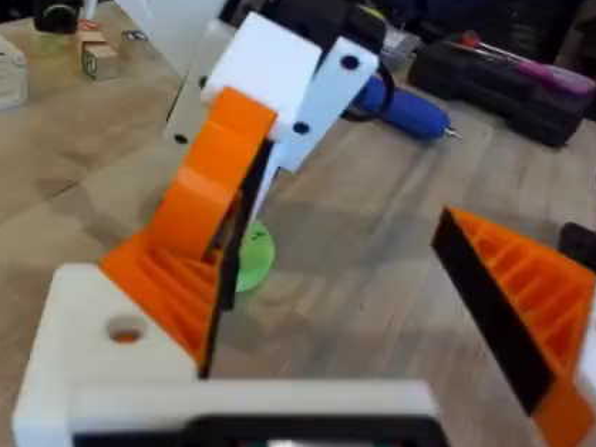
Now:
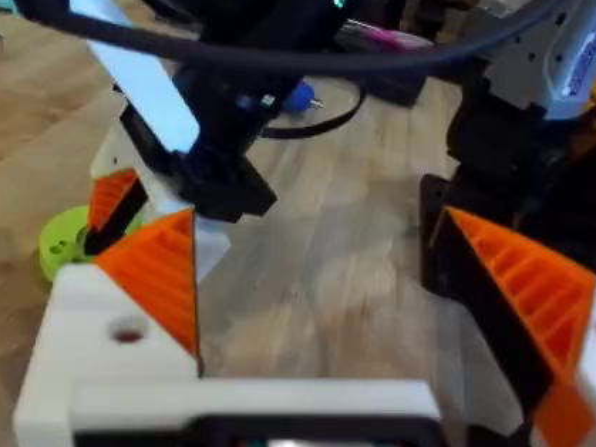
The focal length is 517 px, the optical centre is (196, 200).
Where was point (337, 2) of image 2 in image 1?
moved
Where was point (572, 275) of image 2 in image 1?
on the gripper
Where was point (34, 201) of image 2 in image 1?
[161, 190]
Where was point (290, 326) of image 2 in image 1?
[396, 351]
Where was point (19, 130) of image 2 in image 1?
[154, 124]
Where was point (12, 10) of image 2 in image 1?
hidden
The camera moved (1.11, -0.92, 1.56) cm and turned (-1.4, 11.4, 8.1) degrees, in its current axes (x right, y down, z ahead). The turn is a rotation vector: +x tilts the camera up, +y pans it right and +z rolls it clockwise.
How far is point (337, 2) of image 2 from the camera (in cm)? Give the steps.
In image 1: it moved, so can't triangulate
Depth ~ 24.1 cm
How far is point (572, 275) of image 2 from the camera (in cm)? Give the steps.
In image 1: it moves with the camera, so can't triangulate
Depth ~ 15.9 cm
